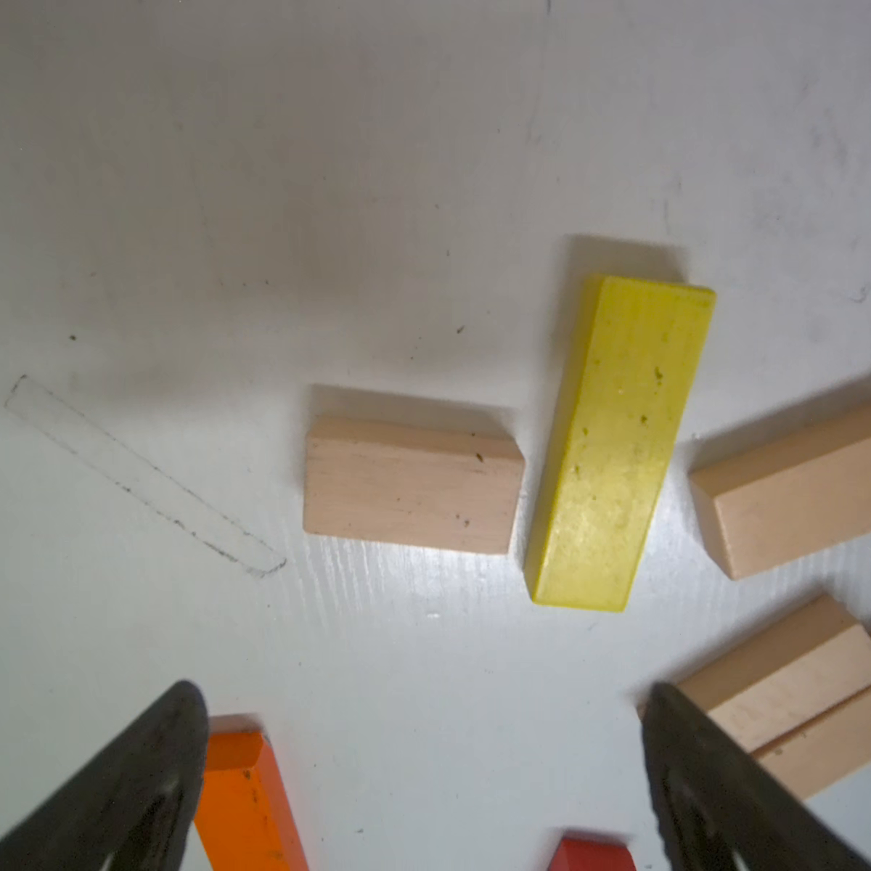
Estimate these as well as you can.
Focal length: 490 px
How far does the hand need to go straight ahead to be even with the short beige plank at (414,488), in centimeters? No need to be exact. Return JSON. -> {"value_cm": 5}
